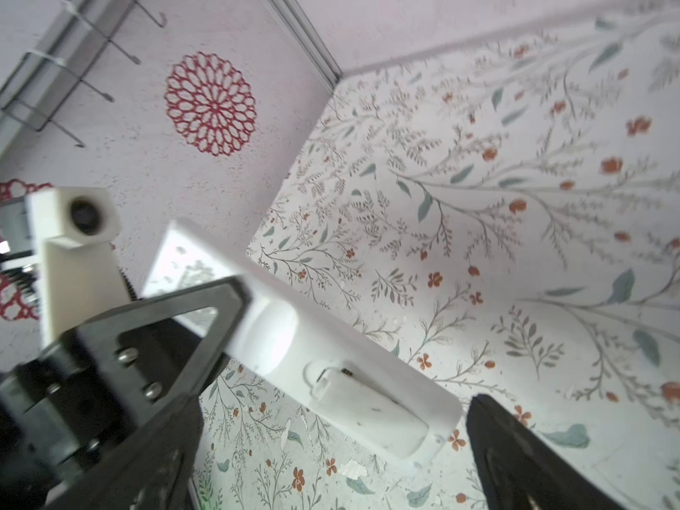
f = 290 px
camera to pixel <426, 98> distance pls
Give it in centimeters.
Around 42.8 cm.
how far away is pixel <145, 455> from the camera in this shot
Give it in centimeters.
Around 6.9 cm.
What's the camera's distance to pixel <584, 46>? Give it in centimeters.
Around 30.9 cm.
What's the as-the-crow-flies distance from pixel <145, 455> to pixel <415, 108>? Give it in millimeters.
Around 477 mm.
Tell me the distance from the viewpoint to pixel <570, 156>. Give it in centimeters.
Around 27.4 cm.
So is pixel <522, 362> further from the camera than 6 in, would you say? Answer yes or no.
Yes.
